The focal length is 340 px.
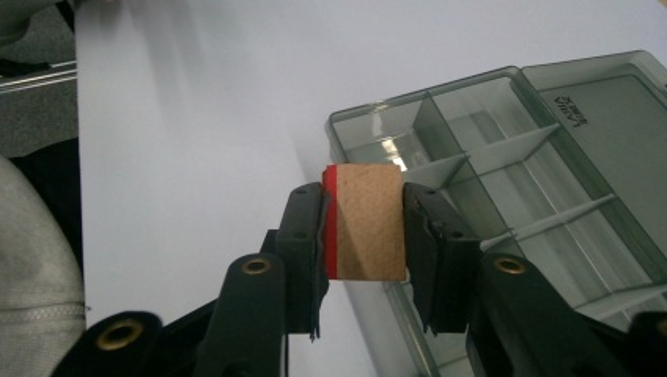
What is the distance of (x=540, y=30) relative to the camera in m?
0.293

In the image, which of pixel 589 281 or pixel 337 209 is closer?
pixel 337 209

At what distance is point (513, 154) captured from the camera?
0.214 metres

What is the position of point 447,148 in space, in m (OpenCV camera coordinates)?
(0.068, -0.024, 0.204)

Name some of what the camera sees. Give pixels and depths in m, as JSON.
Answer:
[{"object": "small red-edged wooden block", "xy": [362, 220], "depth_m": 0.085}]

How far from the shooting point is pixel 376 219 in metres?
0.085

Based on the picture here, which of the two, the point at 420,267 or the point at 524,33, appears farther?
the point at 524,33

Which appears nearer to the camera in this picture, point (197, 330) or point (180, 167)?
point (197, 330)

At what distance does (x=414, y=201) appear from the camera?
0.084 metres

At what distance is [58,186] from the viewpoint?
300mm

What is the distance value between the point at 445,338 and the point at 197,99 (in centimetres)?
22.8

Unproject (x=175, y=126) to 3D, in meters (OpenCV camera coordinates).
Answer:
(-0.111, -0.044, 0.241)

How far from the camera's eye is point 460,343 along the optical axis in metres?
0.185

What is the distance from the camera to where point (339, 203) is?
86 millimetres

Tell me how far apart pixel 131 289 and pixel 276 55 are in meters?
0.194

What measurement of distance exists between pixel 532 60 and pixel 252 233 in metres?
0.259

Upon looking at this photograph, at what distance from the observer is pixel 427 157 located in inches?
9.11

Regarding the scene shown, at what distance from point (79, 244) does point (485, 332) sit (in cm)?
32.1
